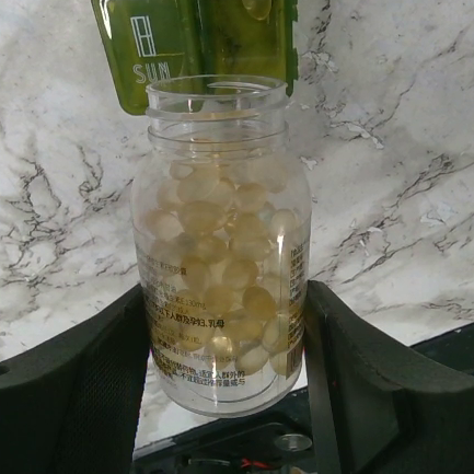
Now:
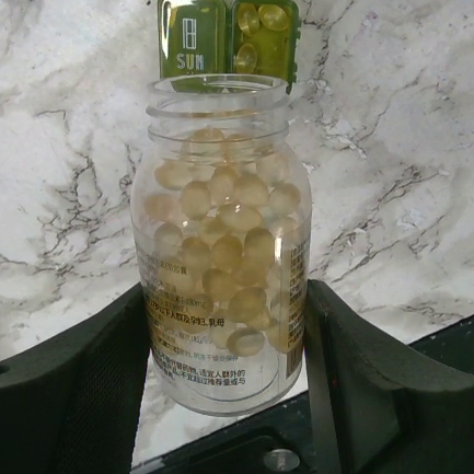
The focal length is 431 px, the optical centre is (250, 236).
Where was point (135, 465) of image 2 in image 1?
[145, 445]
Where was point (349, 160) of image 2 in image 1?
[361, 151]
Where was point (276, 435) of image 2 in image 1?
[287, 419]
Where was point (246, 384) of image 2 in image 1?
moved
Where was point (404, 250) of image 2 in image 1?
[428, 247]
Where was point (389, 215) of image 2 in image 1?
[411, 211]
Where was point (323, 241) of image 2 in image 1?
[330, 242]
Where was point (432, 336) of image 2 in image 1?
[458, 330]
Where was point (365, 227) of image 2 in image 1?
[381, 225]
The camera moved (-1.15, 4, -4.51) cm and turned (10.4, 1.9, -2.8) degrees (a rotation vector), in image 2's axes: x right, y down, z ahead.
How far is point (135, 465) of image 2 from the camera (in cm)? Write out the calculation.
Match in image 1: (145, 445)
Lens distortion: small
Without the rotation = (145, 445) rotated by (-10.4, -1.9, 2.8) degrees = (103, 548)
Shift in y = 548 - 465 = 83 px
Pixels from centre = 548 - 236 = 312 px
Depth = (focal length * move down - pixels from centre * move ahead) / shift = (431 * 4 - 312 * (-4.51)) / 83 = (1724 - (-1407.12)) / 83 = 3131.12 / 83 = 37.7 cm
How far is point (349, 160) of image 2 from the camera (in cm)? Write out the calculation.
Match in image 1: (361, 151)
Lens distortion: small
Without the rotation = (361, 151) rotated by (-10.4, -1.9, 2.8) degrees = (346, 236)
Shift in y = 236 - 160 = 76 px
Pixels from centre = 236 - 236 = 0 px
Depth = (focal length * move down - pixels from centre * move ahead) / shift = (431 * 4 - 0 * (-4.51)) / 76 = (1724 - 0) / 76 = 1724 / 76 = 22.7 cm
